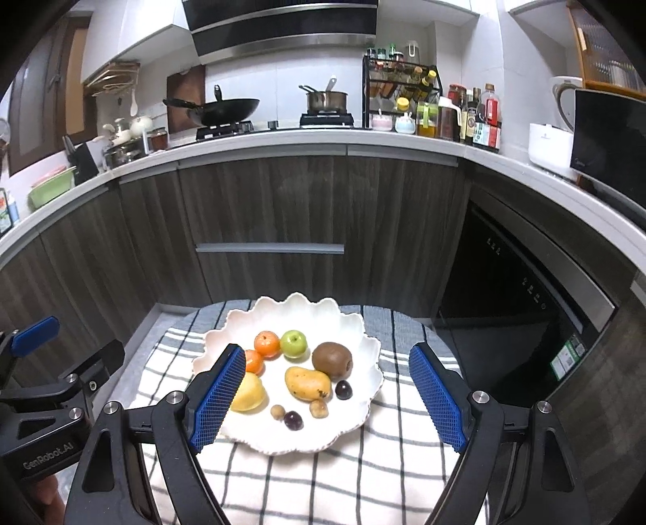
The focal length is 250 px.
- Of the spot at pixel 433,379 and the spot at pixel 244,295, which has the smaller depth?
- The spot at pixel 433,379.
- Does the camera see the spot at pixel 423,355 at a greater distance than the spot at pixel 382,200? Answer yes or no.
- No.
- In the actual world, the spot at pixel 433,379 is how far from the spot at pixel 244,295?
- About 1.011 m.
